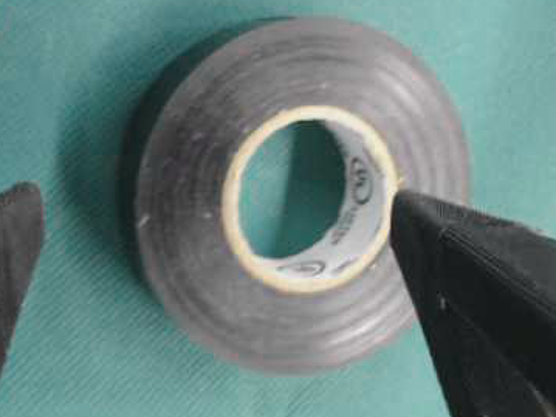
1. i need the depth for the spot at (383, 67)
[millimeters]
194 mm or so.
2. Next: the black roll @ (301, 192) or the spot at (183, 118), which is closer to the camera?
The spot at (183, 118), by the look of it.
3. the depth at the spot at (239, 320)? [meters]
It's roughly 0.192 m from the lens.
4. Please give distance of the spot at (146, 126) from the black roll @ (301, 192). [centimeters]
Straight line: 4.1 cm.
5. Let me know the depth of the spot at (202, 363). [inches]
About 8.3 in from the camera.
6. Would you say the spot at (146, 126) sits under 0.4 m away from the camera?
Yes.
